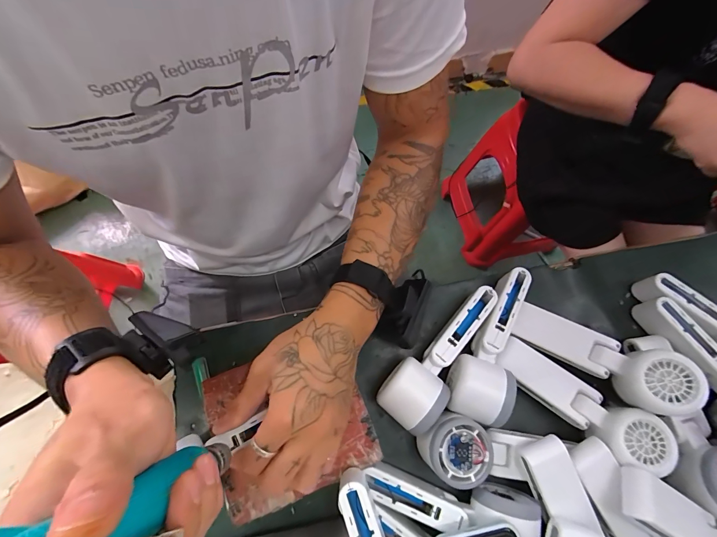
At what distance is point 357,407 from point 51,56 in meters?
0.336

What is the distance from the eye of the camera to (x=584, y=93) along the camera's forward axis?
1.385 ft

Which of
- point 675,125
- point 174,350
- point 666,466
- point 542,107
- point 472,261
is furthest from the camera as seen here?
point 472,261

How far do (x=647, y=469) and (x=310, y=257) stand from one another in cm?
46.2

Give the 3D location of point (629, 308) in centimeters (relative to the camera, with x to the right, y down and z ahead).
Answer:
(31.8, 4.7, 38.8)

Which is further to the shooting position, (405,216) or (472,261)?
(472,261)

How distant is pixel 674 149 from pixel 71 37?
0.571 meters

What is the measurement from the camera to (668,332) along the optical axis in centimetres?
35.2

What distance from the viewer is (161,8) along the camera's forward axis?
18.7 cm

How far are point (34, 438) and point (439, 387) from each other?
422 mm

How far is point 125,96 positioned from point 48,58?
38mm

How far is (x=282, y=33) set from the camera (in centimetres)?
22.2

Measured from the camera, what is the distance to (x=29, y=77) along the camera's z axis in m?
0.193

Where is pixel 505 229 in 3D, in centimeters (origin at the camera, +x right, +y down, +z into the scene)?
(41.9, -11.1, 94.1)

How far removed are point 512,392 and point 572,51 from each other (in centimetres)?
42.7

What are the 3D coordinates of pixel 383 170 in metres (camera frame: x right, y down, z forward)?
(0.026, -0.103, 0.347)

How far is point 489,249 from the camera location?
41.07 inches

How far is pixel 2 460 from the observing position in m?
0.338

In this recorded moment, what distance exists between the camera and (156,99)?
0.227 meters

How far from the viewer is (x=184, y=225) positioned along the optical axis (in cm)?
38.7

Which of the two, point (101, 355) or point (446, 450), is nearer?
point (101, 355)

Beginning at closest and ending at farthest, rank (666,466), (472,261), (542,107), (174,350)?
(174,350), (666,466), (542,107), (472,261)

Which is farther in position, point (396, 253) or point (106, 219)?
point (106, 219)
